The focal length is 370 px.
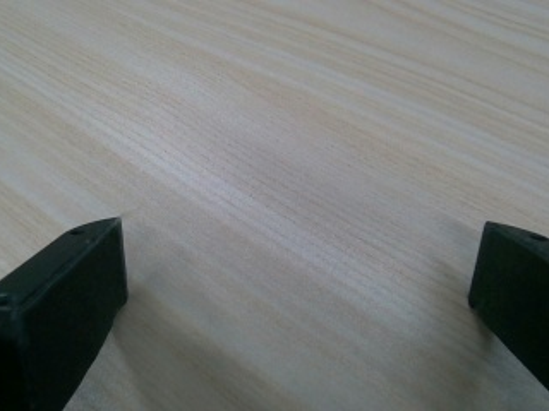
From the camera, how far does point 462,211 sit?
0.113 m

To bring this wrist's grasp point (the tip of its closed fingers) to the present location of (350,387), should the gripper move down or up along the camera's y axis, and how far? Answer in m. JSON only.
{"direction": "down", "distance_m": 0.037}

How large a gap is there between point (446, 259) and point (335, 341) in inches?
1.56

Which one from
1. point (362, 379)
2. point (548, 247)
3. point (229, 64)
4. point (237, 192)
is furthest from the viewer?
point (229, 64)

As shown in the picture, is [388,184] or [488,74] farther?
[488,74]

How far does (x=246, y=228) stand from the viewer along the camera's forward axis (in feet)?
0.355

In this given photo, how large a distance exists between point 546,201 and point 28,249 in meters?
0.154

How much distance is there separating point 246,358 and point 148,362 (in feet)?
0.079

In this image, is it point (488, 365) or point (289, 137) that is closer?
point (488, 365)

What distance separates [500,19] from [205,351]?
6.62 inches

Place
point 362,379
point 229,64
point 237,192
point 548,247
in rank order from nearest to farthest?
point 548,247 → point 362,379 → point 237,192 → point 229,64

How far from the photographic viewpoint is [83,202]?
11.0 centimetres

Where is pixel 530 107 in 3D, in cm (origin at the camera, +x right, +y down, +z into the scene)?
(9.0, -3.5, 13.3)

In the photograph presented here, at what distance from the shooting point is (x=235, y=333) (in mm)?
95

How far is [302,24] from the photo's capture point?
5.89 inches

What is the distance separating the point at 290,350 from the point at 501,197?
0.079 m

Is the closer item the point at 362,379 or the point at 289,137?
the point at 362,379

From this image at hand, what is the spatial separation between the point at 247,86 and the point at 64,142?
0.214 ft

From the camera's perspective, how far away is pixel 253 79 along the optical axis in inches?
5.31

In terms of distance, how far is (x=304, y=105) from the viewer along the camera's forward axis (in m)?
0.130

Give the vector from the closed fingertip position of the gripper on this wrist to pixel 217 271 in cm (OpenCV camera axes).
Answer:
(-2.0, 1.2, -1.1)

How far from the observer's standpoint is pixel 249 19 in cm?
15.0

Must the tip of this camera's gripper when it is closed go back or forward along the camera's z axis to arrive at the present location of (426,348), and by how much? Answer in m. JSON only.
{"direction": "back", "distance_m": 0.018}

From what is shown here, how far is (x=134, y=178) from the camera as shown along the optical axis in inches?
4.50

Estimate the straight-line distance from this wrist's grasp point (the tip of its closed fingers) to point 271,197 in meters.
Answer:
0.010

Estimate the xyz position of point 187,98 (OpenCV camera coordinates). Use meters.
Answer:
(-0.031, -0.038, 0.130)

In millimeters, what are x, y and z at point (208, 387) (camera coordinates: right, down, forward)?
(-16, 44, 89)
